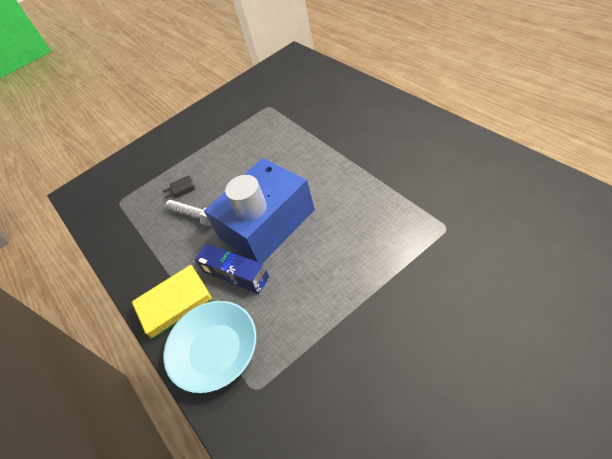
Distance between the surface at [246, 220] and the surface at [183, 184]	0.251 metres
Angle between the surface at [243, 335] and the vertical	58 degrees
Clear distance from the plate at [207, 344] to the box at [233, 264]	0.038 metres
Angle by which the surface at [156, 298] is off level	0 degrees
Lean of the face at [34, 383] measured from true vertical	0 degrees
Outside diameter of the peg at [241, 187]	0.053 metres
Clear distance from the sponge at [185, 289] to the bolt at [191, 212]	0.093 metres
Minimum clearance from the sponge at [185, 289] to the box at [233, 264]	0.009 metres
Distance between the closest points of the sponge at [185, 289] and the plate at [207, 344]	0.008 metres
